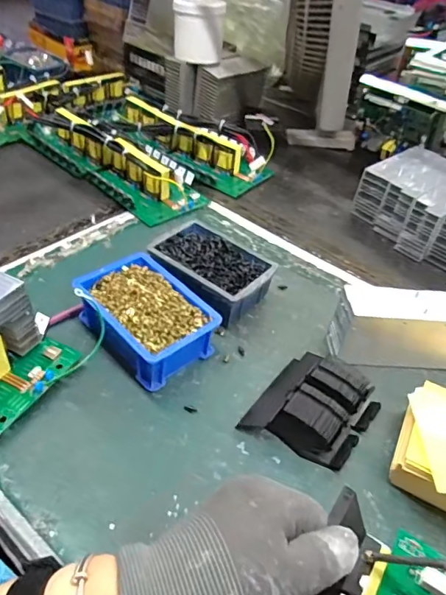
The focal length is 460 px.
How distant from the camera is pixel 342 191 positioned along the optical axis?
2.759 feet

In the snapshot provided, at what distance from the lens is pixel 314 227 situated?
2.454ft

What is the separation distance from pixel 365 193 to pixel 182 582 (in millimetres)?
655

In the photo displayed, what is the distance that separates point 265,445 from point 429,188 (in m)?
0.478

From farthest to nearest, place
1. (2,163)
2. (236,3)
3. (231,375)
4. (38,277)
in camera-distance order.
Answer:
(236,3) > (2,163) > (38,277) > (231,375)

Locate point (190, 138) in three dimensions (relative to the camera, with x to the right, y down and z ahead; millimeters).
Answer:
(-58, -289, 841)

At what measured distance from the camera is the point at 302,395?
0.452m

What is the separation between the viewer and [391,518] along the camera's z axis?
40.3 centimetres

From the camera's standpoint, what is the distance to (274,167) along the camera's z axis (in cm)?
87.5

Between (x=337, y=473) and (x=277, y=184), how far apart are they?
0.542 meters

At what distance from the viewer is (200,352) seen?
0.505m

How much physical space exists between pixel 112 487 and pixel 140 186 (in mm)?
507

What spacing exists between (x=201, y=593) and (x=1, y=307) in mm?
303

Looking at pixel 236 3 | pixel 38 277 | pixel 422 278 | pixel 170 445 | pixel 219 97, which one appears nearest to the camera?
pixel 170 445

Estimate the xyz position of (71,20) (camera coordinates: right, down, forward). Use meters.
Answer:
(-0.356, -0.648, 1.081)

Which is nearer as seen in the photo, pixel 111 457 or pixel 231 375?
pixel 111 457

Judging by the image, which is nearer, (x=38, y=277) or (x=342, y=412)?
(x=342, y=412)

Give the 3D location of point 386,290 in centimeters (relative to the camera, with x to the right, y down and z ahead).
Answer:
(18.3, -0.8, 51.8)

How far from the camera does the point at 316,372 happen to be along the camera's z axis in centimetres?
47.7

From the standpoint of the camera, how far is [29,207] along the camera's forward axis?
70.6 centimetres

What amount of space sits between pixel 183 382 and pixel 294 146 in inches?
25.47

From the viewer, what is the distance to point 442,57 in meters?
1.089

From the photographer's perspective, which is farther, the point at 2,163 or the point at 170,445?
the point at 2,163
